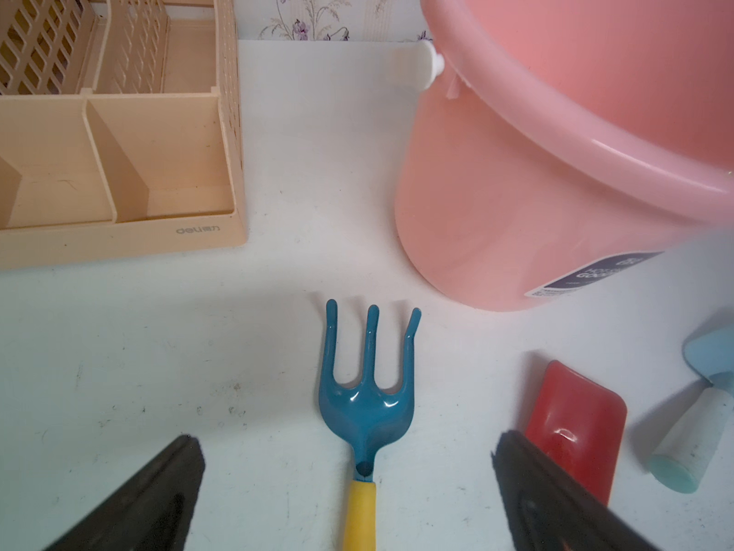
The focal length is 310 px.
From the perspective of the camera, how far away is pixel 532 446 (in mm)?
87

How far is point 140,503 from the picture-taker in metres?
0.067

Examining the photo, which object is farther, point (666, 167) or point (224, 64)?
point (224, 64)

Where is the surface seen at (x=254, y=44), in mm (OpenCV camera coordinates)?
(-143, -274, 381)

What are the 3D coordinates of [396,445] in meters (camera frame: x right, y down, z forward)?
(0.020, 0.115, 0.226)

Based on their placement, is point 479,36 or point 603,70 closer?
point 479,36

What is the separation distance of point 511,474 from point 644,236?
0.409 ft

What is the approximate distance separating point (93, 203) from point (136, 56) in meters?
0.141

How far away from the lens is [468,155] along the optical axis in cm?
15.8

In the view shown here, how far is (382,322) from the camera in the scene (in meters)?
0.261

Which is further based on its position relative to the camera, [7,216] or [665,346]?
[665,346]

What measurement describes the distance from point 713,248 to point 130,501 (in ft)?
1.734

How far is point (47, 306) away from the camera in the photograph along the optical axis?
0.220 m

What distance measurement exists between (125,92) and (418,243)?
0.266 m

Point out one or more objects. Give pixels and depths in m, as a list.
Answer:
- blue fork (366,405): 0.223 m
- yellow handle (359,515): 0.191 m
- beige organizer (182,233): 0.229 m

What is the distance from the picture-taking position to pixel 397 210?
0.898 feet

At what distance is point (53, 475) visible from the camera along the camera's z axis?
0.184 metres

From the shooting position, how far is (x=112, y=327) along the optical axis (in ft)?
0.730
